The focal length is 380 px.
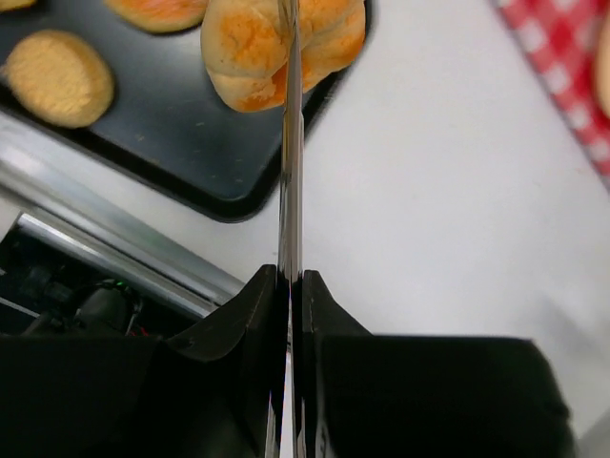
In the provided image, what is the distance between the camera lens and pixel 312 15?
19.9 centimetres

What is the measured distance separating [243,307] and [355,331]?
0.032 m

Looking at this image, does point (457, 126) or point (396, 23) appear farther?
point (457, 126)

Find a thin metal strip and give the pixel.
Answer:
[291, 172]

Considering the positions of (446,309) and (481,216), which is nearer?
(481,216)

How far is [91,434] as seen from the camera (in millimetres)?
29

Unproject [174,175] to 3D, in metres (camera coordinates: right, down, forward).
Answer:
(-0.118, -0.052, 0.338)

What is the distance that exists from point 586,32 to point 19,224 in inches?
22.34

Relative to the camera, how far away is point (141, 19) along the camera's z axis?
0.874 feet

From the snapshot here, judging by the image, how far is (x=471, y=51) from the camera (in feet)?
1.186

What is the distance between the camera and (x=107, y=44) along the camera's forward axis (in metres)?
0.292

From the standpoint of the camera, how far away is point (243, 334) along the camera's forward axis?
0.080 m

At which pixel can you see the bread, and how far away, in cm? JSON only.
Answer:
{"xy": [239, 49], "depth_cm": 20.9}

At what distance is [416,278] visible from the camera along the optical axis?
446mm

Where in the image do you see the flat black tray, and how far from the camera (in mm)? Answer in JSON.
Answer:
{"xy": [192, 143], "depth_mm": 333}

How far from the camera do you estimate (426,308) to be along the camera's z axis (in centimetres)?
46.7

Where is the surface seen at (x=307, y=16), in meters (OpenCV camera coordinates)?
(0.001, -0.115, 0.199)

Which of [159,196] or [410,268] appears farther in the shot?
[410,268]

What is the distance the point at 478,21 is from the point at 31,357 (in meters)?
0.428

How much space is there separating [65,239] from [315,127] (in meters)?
0.251
